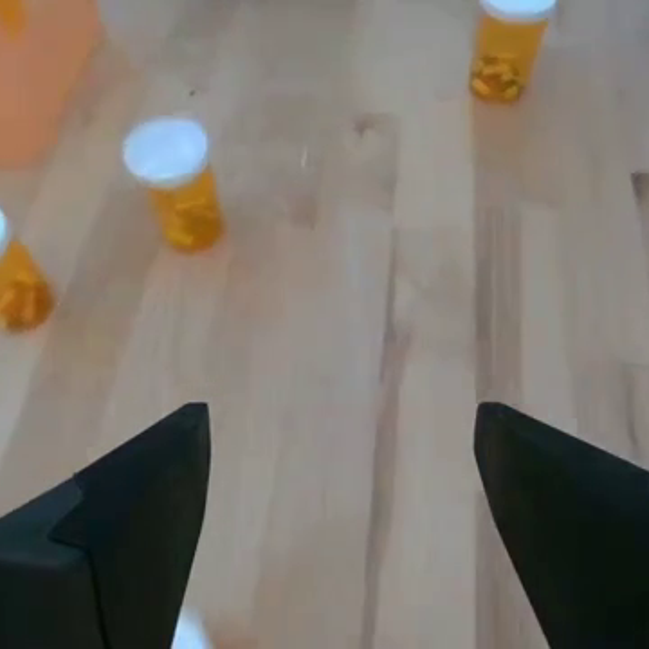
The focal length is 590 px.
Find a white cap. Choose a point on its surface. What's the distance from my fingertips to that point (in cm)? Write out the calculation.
Where the fingertips would meet: pixel (347, 432), depth: about 11.0 cm
White cap: pixel (166, 143), depth: about 30.5 cm
Forward = object depth - fingertip depth = 30.5 - 11.0 = 19.5 cm
Right of the fingertips: about -7.6 cm
Down from the fingertips: about -11.7 cm
Total distance = sqrt(forward^2 + right^2 + down^2) = sqrt(19.5^2 + (-7.6)^2 + (-11.7)^2) = 24.0 cm
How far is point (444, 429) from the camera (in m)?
0.284
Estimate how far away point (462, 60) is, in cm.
41.4
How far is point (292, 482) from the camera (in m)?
0.278
